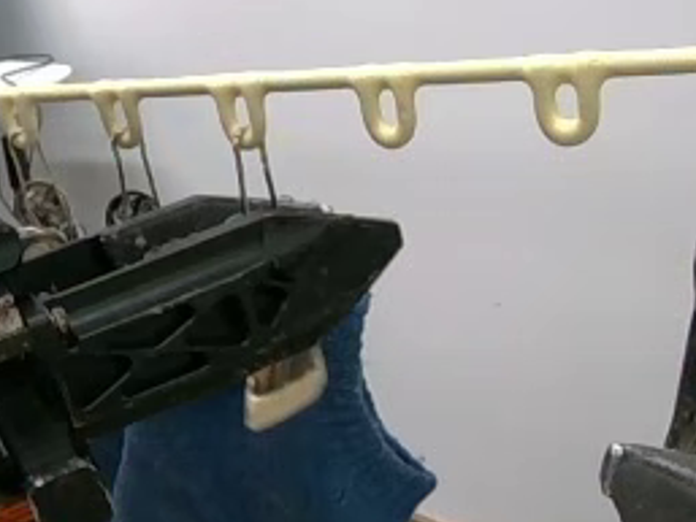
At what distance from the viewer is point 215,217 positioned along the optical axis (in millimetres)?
210

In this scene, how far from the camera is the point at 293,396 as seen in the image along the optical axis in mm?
223

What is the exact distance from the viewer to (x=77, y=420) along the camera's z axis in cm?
17.9

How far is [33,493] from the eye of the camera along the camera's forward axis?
17.3 cm

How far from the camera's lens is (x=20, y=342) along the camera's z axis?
173mm

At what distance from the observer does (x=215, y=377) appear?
7.52 inches

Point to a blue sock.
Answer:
[253,474]
